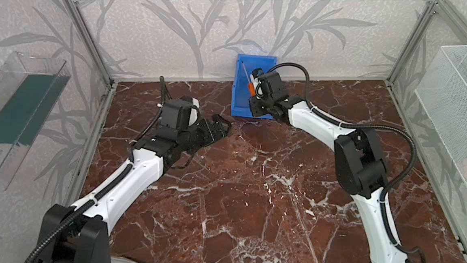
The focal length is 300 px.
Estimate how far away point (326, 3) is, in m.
1.026
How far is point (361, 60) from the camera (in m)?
1.221
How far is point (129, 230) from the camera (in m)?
0.855
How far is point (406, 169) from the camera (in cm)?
57.5
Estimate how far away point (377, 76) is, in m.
1.276
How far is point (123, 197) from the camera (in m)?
0.493
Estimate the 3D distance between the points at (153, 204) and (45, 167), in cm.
33.6
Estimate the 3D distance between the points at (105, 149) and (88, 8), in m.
0.483
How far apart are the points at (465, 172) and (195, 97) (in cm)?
88.5
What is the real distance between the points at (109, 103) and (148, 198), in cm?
45.4
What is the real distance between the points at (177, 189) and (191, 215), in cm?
9.9
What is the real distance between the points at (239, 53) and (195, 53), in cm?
17.2
